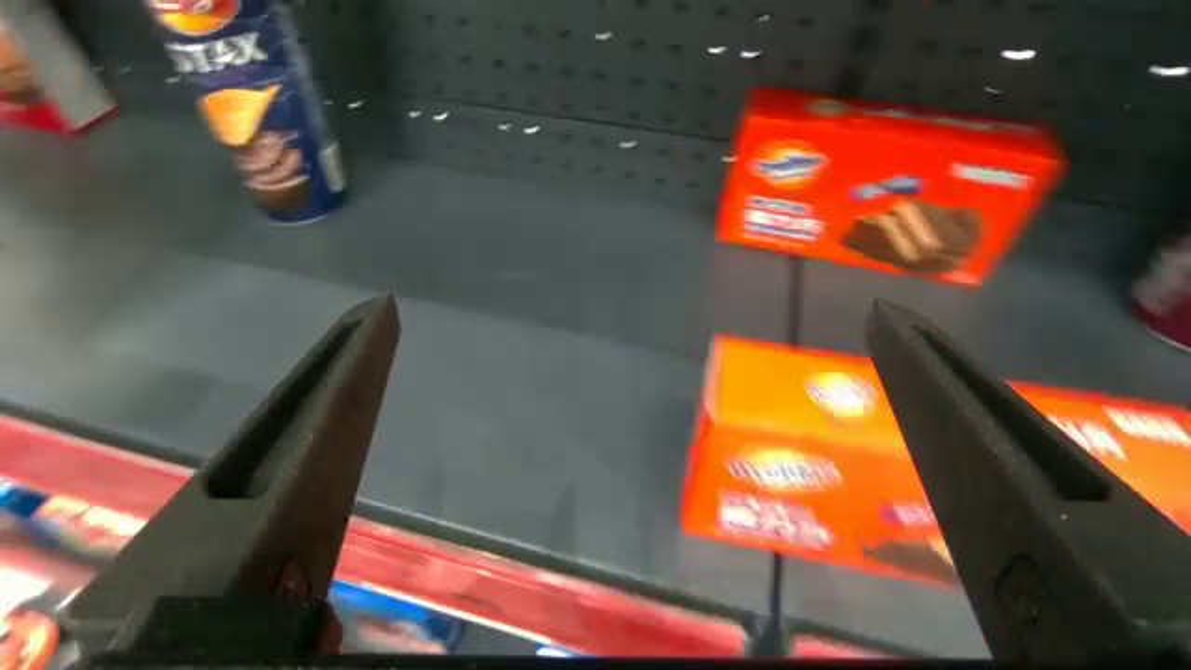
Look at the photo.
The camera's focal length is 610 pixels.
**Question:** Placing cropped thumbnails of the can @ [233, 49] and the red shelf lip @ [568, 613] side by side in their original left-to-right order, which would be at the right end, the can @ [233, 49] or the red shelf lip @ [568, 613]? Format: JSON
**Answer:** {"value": "the red shelf lip"}

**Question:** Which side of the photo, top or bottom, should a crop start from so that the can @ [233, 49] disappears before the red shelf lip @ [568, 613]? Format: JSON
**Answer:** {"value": "top"}

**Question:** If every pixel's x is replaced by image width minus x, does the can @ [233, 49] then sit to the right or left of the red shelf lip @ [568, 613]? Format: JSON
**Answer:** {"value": "right"}

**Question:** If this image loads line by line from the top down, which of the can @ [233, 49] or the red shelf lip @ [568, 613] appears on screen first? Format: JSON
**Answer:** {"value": "the can"}

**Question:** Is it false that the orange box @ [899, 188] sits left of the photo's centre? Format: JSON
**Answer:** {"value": "yes"}

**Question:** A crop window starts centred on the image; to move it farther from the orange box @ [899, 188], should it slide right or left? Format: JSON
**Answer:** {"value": "left"}

